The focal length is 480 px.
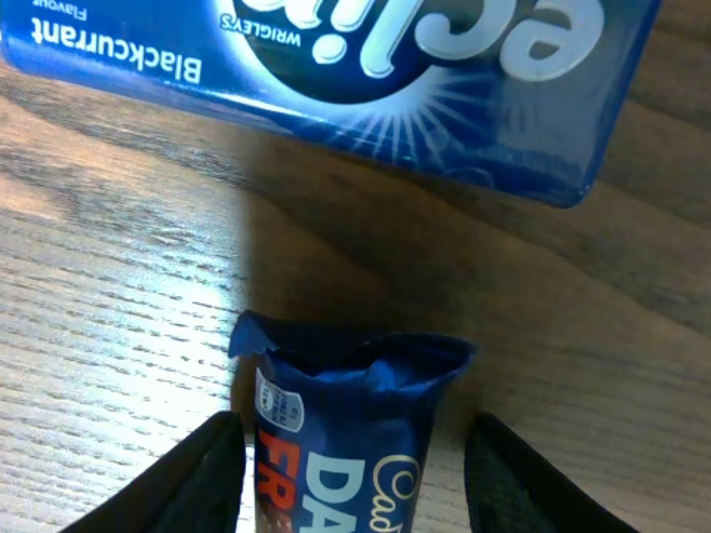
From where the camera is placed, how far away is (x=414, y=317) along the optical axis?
9.1 cm

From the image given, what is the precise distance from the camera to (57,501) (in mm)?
106

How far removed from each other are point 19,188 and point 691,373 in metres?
0.131

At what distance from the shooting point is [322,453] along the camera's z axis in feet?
0.257

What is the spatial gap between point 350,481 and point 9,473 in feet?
0.264

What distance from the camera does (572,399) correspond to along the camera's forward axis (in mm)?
95

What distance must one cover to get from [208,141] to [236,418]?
0.052 metres

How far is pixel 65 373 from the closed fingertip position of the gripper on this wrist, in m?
0.058

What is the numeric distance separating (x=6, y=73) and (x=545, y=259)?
9.9 cm

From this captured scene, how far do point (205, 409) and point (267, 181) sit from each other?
0.049 m

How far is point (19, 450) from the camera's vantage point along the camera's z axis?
0.103 m

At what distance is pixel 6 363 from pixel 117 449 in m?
0.029

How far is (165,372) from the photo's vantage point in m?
0.096

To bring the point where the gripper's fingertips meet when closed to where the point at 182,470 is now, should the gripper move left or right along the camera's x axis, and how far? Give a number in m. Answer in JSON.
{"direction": "left", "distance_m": 0.023}

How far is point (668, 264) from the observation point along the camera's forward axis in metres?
0.087

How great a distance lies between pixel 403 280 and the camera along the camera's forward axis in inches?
3.50

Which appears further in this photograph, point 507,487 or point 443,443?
point 443,443

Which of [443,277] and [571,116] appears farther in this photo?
[443,277]

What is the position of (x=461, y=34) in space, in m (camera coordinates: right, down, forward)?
(0.012, -0.027, 0.056)

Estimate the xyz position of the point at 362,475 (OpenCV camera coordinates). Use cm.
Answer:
(0.1, 3.5, 7.9)

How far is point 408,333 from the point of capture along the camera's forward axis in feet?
0.287

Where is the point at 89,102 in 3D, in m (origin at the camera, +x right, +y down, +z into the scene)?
(-0.046, -0.028, 0.081)

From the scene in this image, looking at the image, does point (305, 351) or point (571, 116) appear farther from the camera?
point (305, 351)

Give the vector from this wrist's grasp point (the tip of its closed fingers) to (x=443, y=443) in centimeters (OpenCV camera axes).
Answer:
(2.0, 0.3, 0.4)
